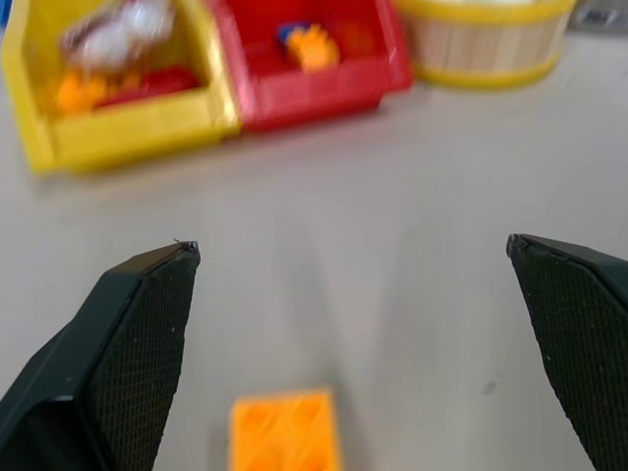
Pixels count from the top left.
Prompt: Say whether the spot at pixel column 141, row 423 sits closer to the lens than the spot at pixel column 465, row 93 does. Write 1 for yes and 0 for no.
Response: 1

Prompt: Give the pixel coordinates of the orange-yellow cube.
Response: column 284, row 448

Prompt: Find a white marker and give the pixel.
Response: No white marker in view.

